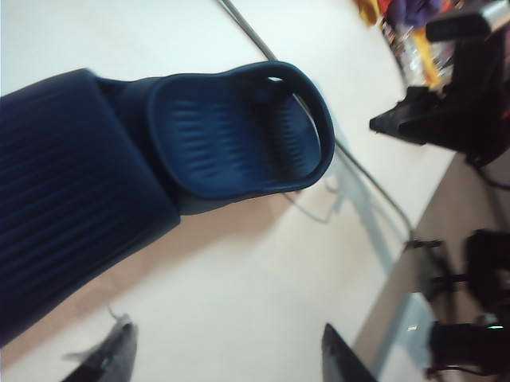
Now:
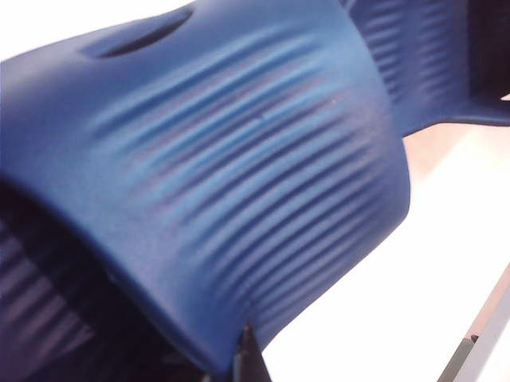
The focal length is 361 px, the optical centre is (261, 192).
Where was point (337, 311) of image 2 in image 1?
[189, 363]
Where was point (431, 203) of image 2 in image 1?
[282, 263]
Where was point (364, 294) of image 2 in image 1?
[218, 347]
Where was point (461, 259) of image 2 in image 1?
[318, 315]
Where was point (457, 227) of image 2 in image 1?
[311, 286]
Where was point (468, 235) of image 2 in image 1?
[323, 294]
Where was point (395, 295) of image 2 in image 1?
[252, 348]
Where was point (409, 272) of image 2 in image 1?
[266, 326]
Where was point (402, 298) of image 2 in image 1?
[259, 351]
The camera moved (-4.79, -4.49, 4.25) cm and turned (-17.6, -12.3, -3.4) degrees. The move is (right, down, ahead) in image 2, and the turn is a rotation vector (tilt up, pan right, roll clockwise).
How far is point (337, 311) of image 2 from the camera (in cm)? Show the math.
Same point in image 1: (189, 363)
Lens distortion: small
Corrected for the turn = (189, 363) rotated by (17.6, 12.3, 3.4) degrees = (265, 237)
Disparity in y = 237 - 311 = -74 px
Pixels from centre = 237 - 192 = 45 px
Depth = (focal length * move down - pixels from centre * move ahead) / disparity = (361 * (-4.49) - 45 * 4.25) / (-74) = (-1620.89 - 191.25) / (-74) = -1812.14 / (-74) = 24.5 cm
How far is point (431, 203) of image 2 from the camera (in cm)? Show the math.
Same point in image 1: (282, 263)
Lens distortion: small
Corrected for the turn = (282, 263) rotated by (17.6, 12.3, 3.4) degrees = (361, 155)
Disparity in x = 361 - 431 = -70 px
Pixels from centre = 361 - 261 = 100 px
Depth = (focal length * move right - pixels from centre * move ahead) / disparity = (361 * (-4.79) - 100 * 4.25) / (-70) = (-1729.19 - 425) / (-70) = -2154.19 / (-70) = 30.8 cm
